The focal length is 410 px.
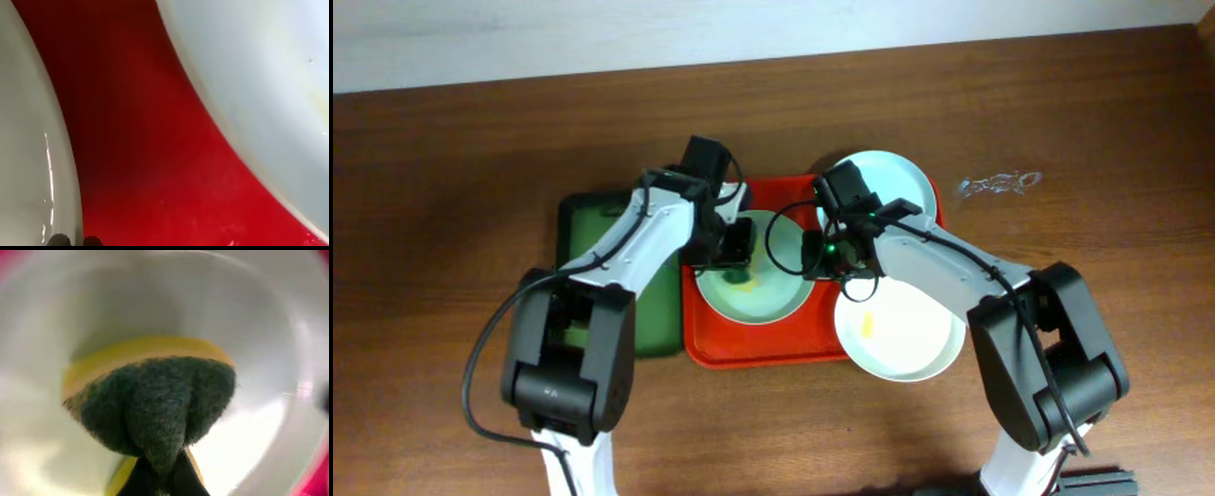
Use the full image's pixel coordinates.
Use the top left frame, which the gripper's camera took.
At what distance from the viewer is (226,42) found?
0.079m

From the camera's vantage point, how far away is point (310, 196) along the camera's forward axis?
8.6 cm

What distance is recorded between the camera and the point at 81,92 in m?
0.104

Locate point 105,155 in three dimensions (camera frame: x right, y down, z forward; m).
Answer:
(-0.016, 0.009, 0.108)

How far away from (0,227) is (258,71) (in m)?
0.081

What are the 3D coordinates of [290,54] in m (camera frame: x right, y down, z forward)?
(0.024, -0.014, 0.088)

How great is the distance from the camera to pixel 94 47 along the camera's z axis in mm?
101

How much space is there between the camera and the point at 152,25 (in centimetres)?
9.8

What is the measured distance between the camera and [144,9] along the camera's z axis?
97 mm

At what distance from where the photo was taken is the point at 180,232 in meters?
0.111

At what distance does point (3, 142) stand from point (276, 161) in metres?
0.067

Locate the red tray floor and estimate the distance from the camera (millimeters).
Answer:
(129, 107), 104 millimeters

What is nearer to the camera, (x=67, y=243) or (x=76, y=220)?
(x=67, y=243)

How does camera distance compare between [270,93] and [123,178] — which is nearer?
[270,93]

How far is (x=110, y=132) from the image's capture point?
0.106m

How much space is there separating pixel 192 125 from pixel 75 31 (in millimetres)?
37

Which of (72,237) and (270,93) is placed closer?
(270,93)
